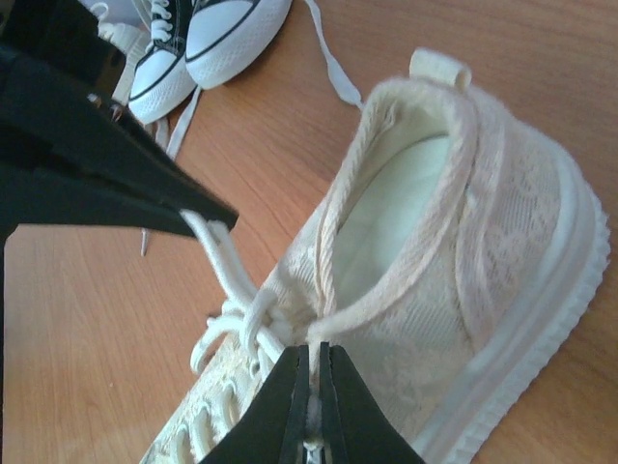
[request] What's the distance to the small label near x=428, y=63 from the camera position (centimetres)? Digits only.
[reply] 8.8
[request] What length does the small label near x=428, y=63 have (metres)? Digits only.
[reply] 0.015
